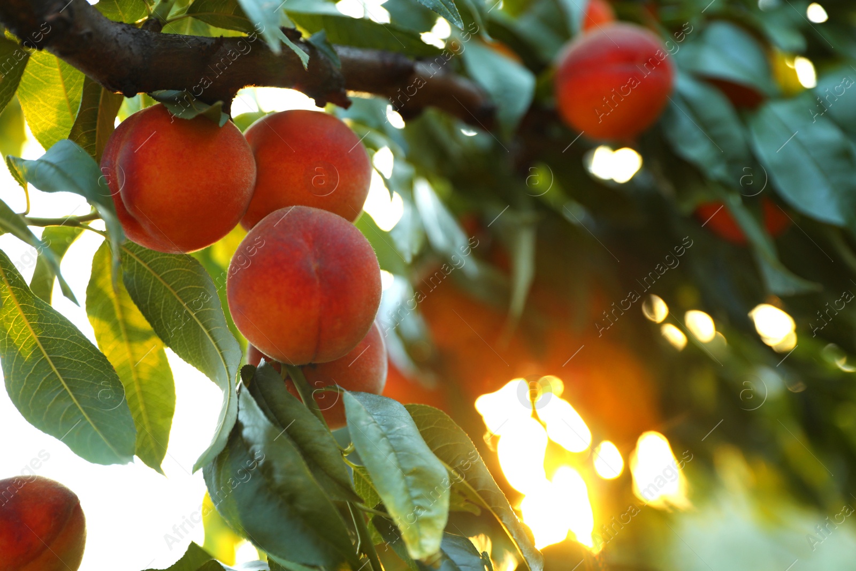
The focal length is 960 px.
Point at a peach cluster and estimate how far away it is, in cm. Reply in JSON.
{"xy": [281, 222], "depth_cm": 42.8}
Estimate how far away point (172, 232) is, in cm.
41.8
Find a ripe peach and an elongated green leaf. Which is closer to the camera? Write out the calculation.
Ripe peach: pixel (305, 287), depth ≈ 41.8 cm
Elongated green leaf: pixel (132, 359), depth ≈ 47.6 cm
Comparison: 41.8 < 47.6
Closer: ripe peach
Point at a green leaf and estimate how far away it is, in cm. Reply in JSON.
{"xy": [186, 322], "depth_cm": 43.0}
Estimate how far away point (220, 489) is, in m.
0.378
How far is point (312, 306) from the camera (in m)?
0.416
